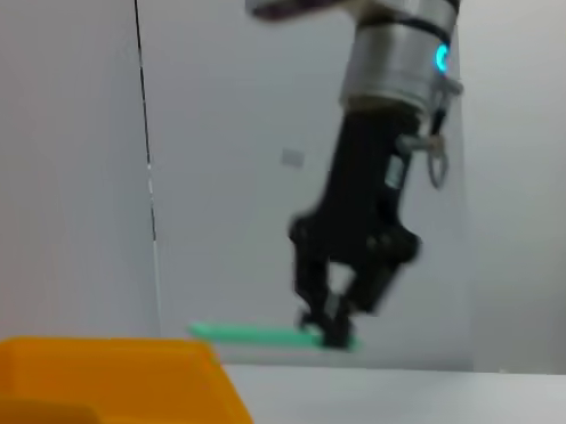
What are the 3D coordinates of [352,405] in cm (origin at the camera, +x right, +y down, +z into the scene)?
(6.9, 19.4, 69.9)

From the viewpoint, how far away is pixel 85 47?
0.771 m

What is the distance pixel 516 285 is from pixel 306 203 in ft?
5.068

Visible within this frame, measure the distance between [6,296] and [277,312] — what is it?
342mm

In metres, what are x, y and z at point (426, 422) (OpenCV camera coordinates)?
(0.131, 0.193, 0.644)

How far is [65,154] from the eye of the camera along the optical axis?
2.394ft

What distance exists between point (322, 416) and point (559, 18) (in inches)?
71.00

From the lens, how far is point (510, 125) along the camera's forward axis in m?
2.162

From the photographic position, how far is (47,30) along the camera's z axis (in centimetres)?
71.1

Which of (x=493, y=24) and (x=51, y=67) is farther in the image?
(x=493, y=24)

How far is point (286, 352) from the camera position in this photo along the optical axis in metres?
0.862

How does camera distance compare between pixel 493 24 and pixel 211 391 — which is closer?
pixel 211 391

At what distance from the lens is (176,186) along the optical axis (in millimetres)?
882

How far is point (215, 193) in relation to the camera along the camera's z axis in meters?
0.871

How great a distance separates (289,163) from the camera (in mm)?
842

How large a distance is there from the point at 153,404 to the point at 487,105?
6.140 ft

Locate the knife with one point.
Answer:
(244, 334)

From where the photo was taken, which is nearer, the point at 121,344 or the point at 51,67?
the point at 121,344
